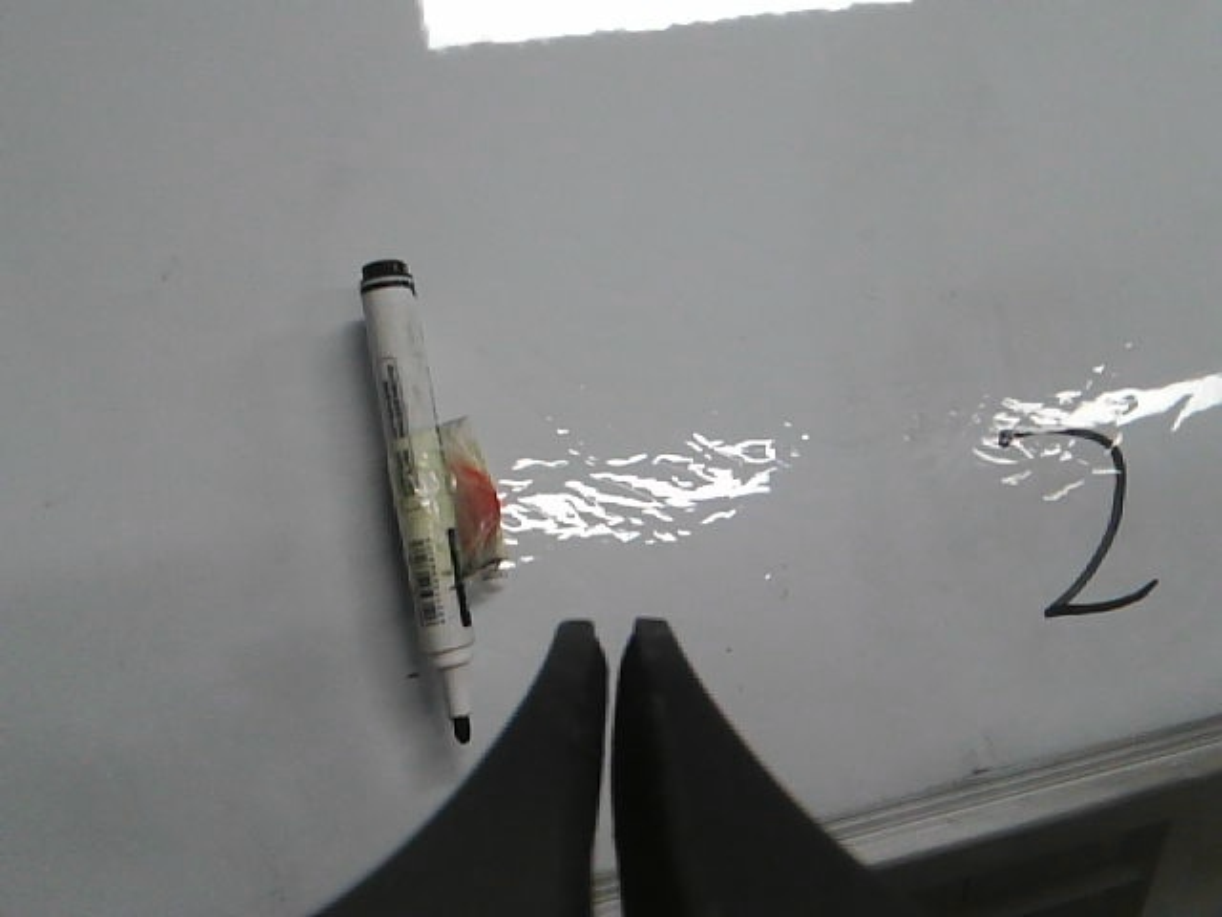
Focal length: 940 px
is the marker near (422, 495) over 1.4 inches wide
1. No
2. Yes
1

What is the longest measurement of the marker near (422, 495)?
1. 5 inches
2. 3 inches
1

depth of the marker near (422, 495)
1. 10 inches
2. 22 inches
1

